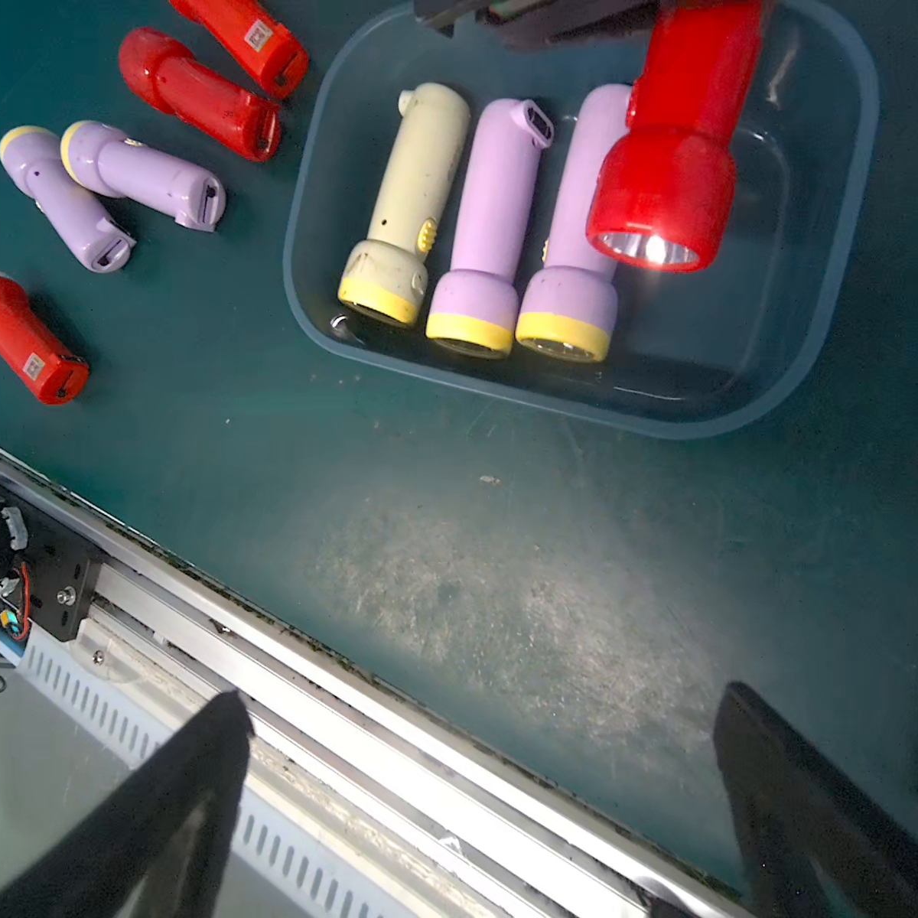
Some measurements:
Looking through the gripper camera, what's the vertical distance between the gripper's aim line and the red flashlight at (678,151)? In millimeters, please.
Up: 91 millimetres.

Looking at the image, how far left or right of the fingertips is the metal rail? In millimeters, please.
Left: 104 millimetres.

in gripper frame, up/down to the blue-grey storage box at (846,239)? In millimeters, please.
Up: 65 millimetres.

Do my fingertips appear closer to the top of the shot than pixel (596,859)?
Yes.

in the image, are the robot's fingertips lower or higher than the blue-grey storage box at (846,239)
Lower.

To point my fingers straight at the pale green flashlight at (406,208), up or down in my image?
Up.

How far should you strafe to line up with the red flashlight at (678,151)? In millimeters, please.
Right: 69 millimetres.

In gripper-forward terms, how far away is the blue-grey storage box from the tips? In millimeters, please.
132 millimetres.

